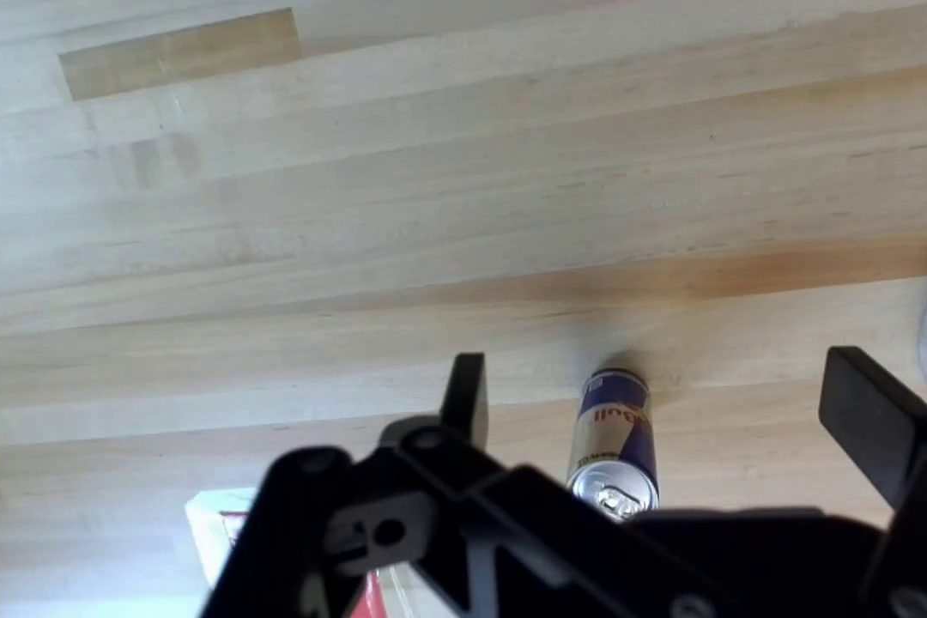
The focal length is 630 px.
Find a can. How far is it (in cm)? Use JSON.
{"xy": [614, 428], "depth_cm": 38.7}
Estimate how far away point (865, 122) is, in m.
0.400
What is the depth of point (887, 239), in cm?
41.8
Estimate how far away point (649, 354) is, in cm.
46.5
